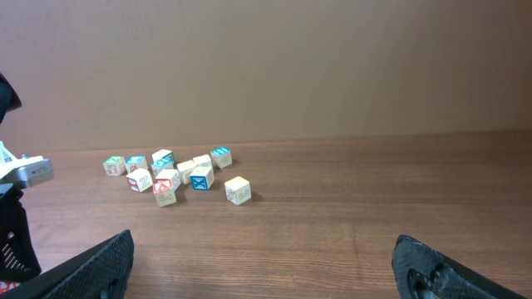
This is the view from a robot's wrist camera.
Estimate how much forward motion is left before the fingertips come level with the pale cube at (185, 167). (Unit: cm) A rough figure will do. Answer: 36
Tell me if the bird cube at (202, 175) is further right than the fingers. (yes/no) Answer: No
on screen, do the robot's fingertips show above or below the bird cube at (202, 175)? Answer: Below
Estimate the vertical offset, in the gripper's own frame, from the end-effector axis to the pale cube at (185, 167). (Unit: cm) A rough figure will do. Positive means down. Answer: 16
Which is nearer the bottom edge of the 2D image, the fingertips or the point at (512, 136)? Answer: The fingertips
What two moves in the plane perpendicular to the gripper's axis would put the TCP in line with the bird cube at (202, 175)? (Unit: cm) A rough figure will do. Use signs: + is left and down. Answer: 11, 16
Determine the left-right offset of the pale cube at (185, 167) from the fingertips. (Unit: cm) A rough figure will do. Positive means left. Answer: 14
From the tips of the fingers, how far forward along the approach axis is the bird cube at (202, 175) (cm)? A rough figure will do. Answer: 32
